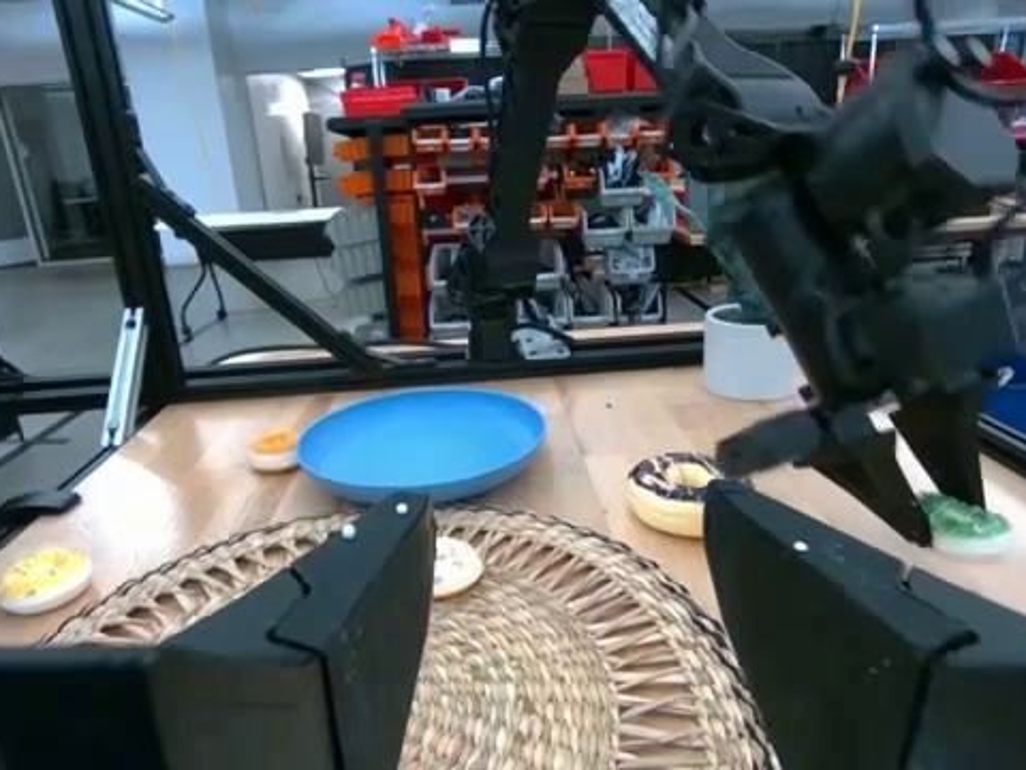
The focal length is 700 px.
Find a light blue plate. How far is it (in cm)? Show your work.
Pixel: (439, 441)
Endpoints: (297, 449), (539, 442)
Apparent size = √((539 - 297)² + (449 - 442)²) = 242 px
Actual size ≈ 18.6 cm
Depth = focal length · actual size / apparent size = 700 · 18.6 / 242 = 53.8 cm
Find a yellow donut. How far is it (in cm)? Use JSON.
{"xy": [670, 478], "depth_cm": 45.7}
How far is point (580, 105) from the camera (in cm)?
217.6
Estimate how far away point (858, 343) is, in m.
0.342
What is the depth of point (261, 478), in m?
0.556
